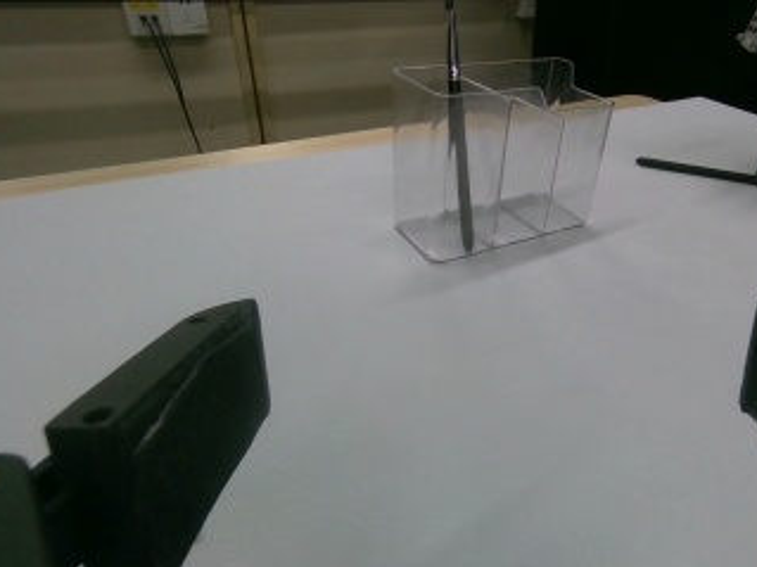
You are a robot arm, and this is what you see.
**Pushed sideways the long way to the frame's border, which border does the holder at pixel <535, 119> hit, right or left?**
left

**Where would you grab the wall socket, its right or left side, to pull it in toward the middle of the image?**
right

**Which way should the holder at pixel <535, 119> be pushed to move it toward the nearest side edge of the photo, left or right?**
right

